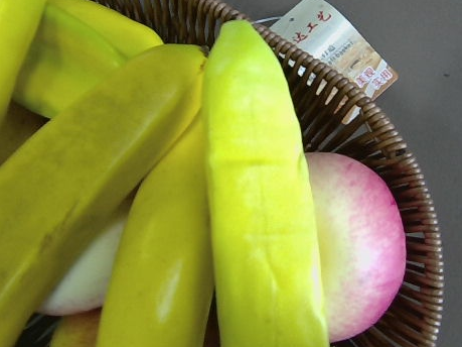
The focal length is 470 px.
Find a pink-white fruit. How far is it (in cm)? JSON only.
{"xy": [361, 236], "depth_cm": 17.5}
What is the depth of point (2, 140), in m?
0.217
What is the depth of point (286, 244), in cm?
14.2
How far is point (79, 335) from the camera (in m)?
0.217
